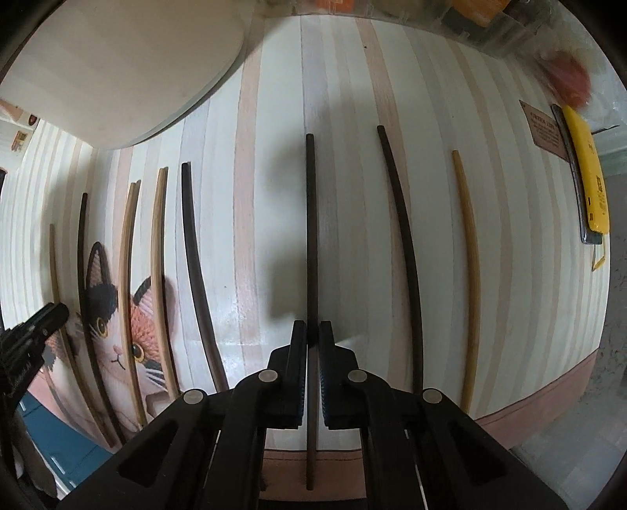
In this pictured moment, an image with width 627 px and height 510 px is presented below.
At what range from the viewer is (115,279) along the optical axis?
0.410 feet

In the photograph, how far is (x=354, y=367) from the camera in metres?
0.085

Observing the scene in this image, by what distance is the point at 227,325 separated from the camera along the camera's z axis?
5.02 inches

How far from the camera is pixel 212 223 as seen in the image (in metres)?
0.124

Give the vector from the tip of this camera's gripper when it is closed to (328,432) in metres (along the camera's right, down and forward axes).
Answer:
(0.009, 0.073, 0.003)

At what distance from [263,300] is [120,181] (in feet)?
0.439

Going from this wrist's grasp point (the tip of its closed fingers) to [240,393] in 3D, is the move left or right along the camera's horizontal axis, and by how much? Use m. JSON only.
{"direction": "left", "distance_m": 0.024}

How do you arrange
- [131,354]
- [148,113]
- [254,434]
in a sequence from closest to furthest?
[254,434]
[148,113]
[131,354]

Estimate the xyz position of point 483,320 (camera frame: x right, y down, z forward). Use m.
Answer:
(0.112, 0.036, 0.128)

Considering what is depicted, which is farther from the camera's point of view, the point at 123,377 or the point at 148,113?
the point at 123,377

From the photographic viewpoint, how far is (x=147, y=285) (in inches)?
4.95

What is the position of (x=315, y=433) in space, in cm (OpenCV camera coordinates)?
(0.1, 11.1, 13.3)

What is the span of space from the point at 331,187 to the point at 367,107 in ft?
0.191

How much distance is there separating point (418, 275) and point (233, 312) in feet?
0.342

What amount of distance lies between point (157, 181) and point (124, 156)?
46 mm

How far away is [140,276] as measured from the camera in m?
0.125

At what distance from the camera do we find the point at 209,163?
12.1 centimetres

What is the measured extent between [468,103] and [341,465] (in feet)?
0.926

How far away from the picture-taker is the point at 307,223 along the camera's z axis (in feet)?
0.408

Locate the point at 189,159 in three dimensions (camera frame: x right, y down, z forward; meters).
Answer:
(-0.075, -0.063, 0.121)

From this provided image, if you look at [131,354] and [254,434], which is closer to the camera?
[254,434]

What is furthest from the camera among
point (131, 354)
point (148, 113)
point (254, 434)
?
point (131, 354)

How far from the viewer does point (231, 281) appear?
0.126 meters

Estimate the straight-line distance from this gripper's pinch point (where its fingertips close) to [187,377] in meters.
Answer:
0.091

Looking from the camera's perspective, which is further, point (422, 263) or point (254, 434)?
point (422, 263)

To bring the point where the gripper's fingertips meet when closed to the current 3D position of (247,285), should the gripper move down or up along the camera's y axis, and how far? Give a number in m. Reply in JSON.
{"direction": "up", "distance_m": 0.026}

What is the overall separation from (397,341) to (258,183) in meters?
0.117
